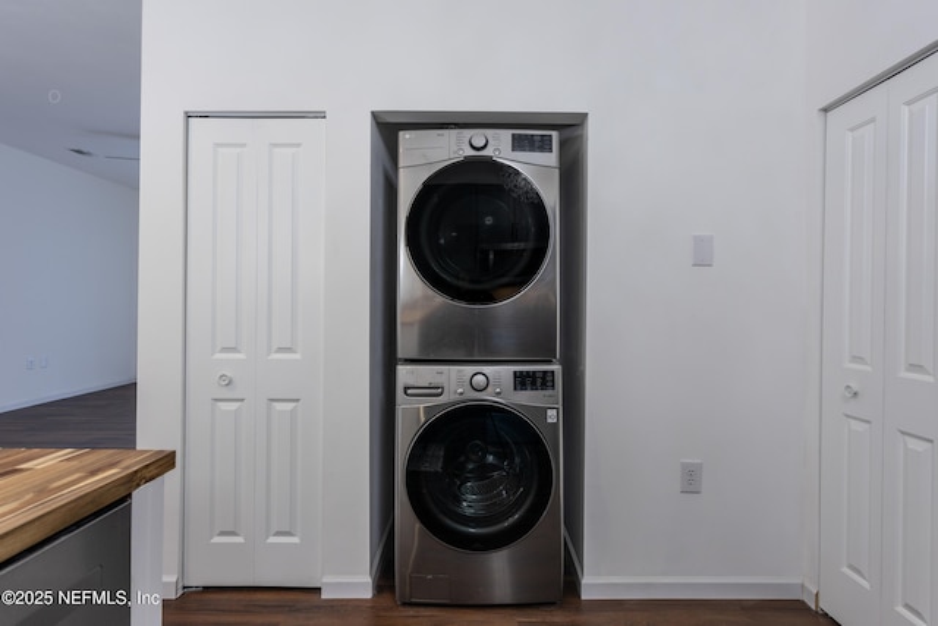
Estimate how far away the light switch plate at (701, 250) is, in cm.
224.0
